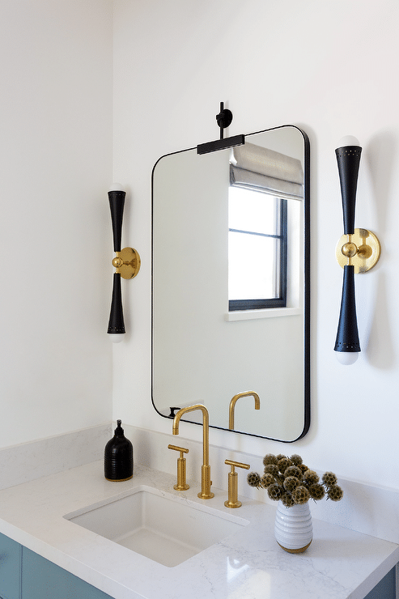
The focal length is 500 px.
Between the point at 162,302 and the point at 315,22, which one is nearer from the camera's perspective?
the point at 315,22

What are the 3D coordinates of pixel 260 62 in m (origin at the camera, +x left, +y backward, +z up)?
(-0.17, -1.42, 0.68)

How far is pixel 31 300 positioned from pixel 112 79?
2.90 feet

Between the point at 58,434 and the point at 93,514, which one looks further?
the point at 58,434

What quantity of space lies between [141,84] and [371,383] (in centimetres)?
127

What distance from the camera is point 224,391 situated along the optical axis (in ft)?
4.90

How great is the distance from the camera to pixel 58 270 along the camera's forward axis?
5.45ft

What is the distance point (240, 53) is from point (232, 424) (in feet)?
3.59

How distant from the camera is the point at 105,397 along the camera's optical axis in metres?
1.83

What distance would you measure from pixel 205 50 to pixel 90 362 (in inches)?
43.6

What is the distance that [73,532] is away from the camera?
1.24 meters

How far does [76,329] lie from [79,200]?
45cm

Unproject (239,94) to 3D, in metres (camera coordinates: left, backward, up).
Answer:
(-0.12, -1.47, 0.61)

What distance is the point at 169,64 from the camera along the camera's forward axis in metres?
1.66

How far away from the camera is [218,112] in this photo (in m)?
1.53

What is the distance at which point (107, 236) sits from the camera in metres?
1.83

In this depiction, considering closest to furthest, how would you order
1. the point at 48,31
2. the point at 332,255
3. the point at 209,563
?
the point at 209,563, the point at 332,255, the point at 48,31

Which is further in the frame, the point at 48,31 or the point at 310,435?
the point at 48,31

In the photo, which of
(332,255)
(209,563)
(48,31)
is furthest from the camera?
(48,31)

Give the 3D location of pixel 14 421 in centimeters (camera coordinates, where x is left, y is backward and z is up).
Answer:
(57, -154, -38)

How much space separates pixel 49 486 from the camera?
60.5 inches

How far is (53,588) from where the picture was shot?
3.86ft

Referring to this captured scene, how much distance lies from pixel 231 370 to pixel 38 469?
706mm
